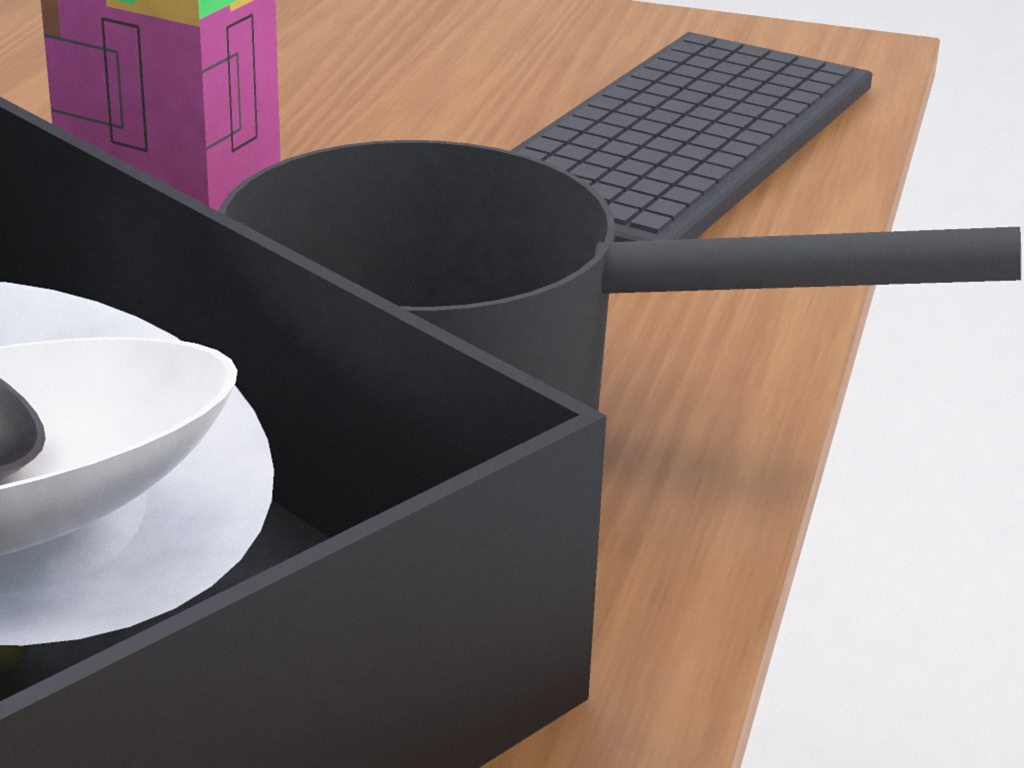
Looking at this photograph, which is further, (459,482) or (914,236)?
(914,236)

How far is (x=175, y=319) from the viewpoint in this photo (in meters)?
0.817

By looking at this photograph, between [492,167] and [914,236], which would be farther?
[492,167]

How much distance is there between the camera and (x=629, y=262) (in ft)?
2.662

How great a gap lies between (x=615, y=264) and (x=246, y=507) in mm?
206

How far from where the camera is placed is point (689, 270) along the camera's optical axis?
80.4cm

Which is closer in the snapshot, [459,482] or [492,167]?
[459,482]

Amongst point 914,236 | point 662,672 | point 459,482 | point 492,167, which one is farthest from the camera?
point 492,167

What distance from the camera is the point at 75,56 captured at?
960 millimetres

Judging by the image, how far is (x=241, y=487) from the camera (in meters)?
0.701

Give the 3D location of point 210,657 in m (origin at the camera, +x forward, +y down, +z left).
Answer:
(0.555, 0.078, 0.086)

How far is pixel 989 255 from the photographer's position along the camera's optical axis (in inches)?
30.31

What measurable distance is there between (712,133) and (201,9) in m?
0.340

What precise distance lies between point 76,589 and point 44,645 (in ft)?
0.247

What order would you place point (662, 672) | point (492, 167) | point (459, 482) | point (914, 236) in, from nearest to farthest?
point (459, 482), point (662, 672), point (914, 236), point (492, 167)

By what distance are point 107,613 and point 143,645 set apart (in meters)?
0.105

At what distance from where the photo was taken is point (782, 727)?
2.041 meters

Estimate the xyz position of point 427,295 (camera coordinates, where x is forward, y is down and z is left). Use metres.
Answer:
(0.944, -0.043, 0.041)

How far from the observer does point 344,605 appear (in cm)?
58.9

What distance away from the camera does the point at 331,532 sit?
2.574ft

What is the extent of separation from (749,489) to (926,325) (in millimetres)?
2061

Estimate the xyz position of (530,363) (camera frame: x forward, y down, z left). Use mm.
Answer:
(793, -8, -8)

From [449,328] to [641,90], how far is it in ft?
1.502
